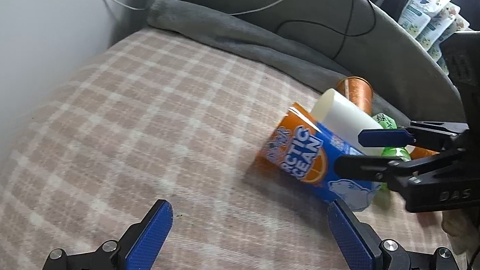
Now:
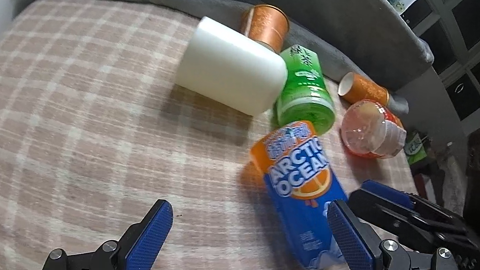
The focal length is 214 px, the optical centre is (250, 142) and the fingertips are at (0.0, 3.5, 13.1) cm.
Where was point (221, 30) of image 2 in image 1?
[344, 100]
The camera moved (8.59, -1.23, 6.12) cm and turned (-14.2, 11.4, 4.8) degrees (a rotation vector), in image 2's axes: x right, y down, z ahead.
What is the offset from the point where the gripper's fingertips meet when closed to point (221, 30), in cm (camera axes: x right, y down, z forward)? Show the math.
In image 1: (344, 100)
Lens distortion: too large to triangulate
Estimated depth ≈ 16.9 cm
Right of the camera ≈ -2.6 cm
Down from the camera ≈ -9.9 cm
From the fingertips = (right, down, depth) - fingertips = (-2.6, -9.9, 16.9) - (0.0, 3.5, 13.1) = (-2.6, -13.4, 3.8) cm
Would closing now pinch that exact spot? no
